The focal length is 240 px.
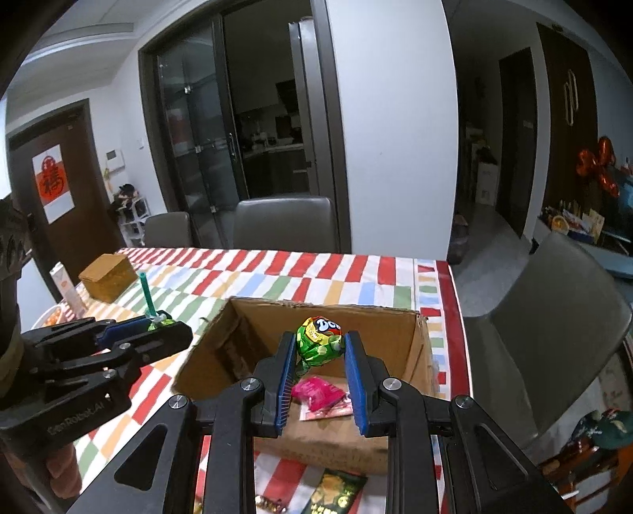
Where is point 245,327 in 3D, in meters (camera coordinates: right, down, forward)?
(-0.096, 0.072, 0.301)

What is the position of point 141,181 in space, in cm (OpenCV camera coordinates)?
(-161.9, -82.4, 165.7)

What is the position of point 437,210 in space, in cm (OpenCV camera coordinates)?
(64.2, -33.6, 119.8)

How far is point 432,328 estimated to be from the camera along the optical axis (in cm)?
39.3

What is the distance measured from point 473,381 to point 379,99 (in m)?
1.214

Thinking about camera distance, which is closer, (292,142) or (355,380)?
(355,380)

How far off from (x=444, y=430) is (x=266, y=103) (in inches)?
153.40

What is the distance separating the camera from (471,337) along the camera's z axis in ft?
2.016

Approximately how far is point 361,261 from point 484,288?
1393 mm

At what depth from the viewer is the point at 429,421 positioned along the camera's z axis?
65mm

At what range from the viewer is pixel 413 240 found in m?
1.345

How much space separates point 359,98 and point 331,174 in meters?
0.486

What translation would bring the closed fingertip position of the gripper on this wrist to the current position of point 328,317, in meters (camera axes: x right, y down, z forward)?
(0.009, 0.014, 0.137)

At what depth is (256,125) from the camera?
3.303 meters

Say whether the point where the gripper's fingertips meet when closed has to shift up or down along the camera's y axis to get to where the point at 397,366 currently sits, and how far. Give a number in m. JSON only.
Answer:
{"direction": "down", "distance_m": 0.086}

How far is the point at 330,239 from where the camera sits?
0.727 metres

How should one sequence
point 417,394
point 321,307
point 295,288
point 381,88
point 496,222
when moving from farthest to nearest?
point 496,222
point 381,88
point 295,288
point 321,307
point 417,394

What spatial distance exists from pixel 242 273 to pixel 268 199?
304 millimetres

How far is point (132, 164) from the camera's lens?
1.572 metres

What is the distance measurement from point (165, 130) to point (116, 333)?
6.807 feet

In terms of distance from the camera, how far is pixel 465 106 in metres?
2.537

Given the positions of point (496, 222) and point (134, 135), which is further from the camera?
point (496, 222)

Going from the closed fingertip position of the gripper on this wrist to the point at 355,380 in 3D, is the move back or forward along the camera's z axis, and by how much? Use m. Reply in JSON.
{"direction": "back", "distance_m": 0.043}

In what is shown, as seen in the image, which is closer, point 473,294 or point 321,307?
point 321,307

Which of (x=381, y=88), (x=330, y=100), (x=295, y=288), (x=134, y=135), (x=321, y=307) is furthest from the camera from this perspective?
(x=134, y=135)

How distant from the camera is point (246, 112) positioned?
3095 millimetres

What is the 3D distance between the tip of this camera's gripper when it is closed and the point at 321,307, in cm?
13.6
